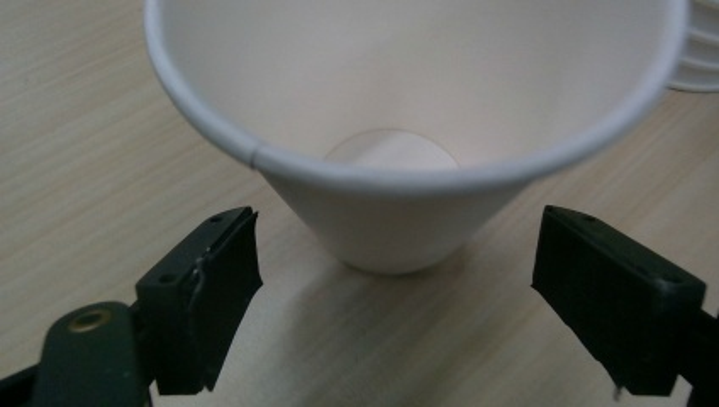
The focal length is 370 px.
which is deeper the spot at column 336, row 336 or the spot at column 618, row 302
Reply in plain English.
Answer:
That would be the spot at column 336, row 336.
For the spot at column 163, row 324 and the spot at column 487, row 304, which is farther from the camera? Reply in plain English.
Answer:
The spot at column 487, row 304 sits farther back.
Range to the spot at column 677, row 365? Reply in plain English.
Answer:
Maybe 63 mm.
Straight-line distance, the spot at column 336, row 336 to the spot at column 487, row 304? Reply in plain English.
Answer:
Around 54 mm.
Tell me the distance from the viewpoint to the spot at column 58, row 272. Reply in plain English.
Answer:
Maybe 141 mm.
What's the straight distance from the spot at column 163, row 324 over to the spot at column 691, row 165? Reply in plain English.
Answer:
Just about 193 mm.
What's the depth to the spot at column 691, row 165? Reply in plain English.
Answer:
Estimated at 149 mm.
